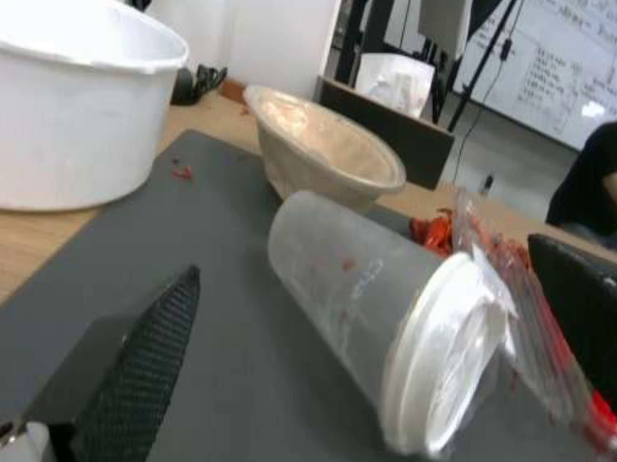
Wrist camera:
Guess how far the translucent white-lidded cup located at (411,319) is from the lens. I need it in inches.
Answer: About 7.4 inches from the camera.
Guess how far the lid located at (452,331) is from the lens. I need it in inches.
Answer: About 7.4 inches from the camera.
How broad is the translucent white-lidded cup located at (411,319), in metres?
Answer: My estimate is 0.086 metres.
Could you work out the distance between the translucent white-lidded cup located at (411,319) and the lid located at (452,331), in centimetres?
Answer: Around 2.0 centimetres.
